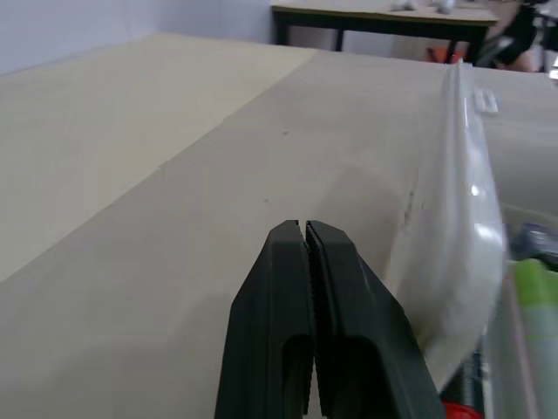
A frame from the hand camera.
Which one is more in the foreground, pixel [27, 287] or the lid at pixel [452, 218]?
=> The lid at pixel [452, 218].
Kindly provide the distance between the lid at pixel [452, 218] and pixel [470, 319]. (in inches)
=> ~0.8in.
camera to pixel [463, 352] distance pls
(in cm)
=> ~6.6cm.
